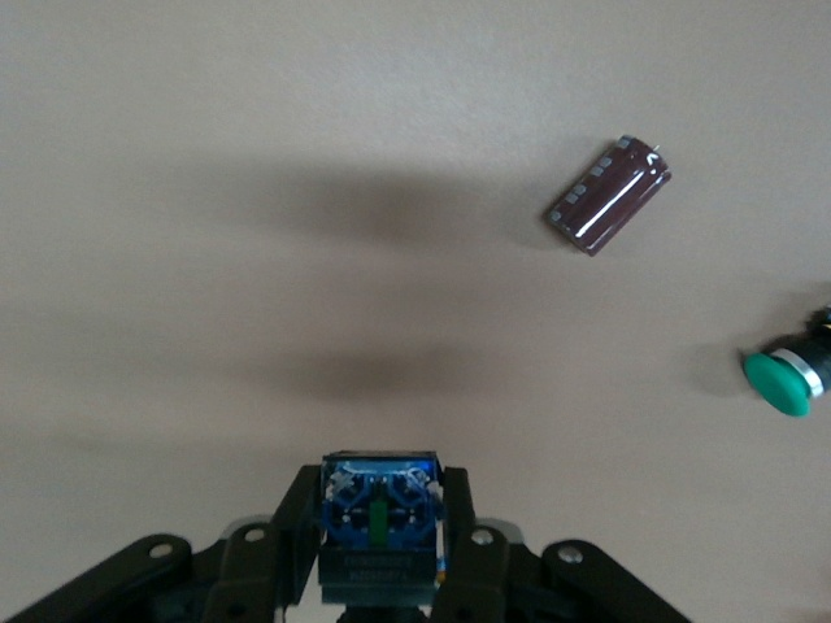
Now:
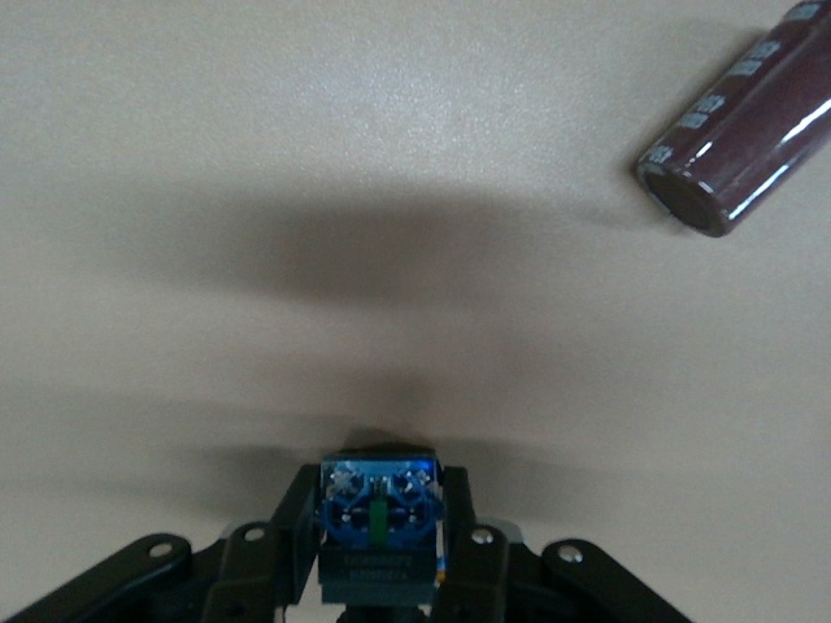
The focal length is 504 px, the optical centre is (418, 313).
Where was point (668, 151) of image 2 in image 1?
[559, 215]
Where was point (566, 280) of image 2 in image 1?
[510, 280]
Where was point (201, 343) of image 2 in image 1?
[299, 322]
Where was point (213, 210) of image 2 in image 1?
[307, 246]
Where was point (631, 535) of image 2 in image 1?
[555, 428]
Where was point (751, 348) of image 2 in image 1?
[619, 316]
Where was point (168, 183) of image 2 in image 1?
[281, 232]
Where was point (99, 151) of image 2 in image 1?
[241, 215]
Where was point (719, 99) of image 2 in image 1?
[584, 188]
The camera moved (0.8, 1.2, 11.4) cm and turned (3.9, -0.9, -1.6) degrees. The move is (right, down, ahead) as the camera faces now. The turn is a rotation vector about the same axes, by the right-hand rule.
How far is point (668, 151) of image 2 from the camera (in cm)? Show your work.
Match in image 1: (559, 215)
Lens distortion: small
Without the rotation = (559, 215) rotated by (-3.9, 0.9, 1.6) degrees = (568, 254)
Shift in y = 254 - 151 = 103 px
Pixels from centre = 254 - 313 = -59 px
Depth = (focal length * move down - pixels from centre * move ahead) / shift = (504 * 1.2 - (-59) * 11.4) / 103 = (604.8 - (-672.6)) / 103 = 1277.4 / 103 = 12.4 cm
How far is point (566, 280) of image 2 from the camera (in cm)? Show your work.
Match in image 1: (510, 280)
Lens distortion: small
Without the rotation = (510, 280) rotated by (-3.9, 0.9, 1.6) degrees = (518, 317)
Shift in x = 518 - 566 = -48 px
Pixels from centre = 518 - 418 = 100 px
Depth = (focal length * move right - pixels from centre * move ahead) / shift = (504 * 0.8 - 100 * 11.4) / (-48) = (403.2 - 1140) / (-48) = -736.8 / (-48) = 15.3 cm
